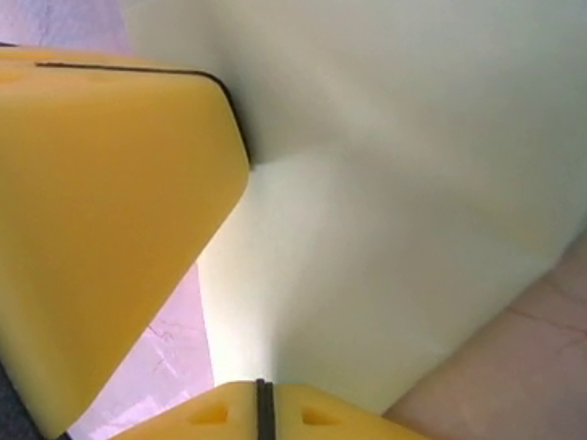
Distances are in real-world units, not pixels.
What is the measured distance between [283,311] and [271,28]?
0.043 meters

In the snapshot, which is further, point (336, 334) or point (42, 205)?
point (336, 334)

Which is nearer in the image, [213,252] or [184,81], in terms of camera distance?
[184,81]

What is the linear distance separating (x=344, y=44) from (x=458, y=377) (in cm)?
3.8

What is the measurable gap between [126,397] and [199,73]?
14.0cm

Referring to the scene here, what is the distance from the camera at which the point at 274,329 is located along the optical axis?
99mm

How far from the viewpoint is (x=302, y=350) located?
3.74 inches

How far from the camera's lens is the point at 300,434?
0.075 m

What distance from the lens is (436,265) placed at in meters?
0.066

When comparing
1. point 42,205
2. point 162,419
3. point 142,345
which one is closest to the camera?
point 42,205

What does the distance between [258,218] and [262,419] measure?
2.7 cm

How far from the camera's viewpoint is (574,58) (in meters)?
0.046

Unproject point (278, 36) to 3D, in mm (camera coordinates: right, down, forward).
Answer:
(-2, -21, 70)

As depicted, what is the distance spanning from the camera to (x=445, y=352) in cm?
7.1

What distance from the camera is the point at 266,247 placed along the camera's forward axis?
0.297ft

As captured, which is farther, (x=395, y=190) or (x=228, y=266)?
(x=228, y=266)

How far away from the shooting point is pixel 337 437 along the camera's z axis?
75 mm

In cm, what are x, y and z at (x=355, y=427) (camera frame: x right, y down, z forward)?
(0.7, 2.4, 7.7)

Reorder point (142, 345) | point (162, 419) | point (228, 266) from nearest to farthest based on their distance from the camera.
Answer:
1. point (162, 419)
2. point (228, 266)
3. point (142, 345)

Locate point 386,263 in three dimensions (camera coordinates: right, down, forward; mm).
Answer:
(10, 5, 72)

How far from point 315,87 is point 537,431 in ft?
0.136

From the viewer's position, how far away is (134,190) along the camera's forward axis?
66mm

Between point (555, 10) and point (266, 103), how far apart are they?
3.8 centimetres
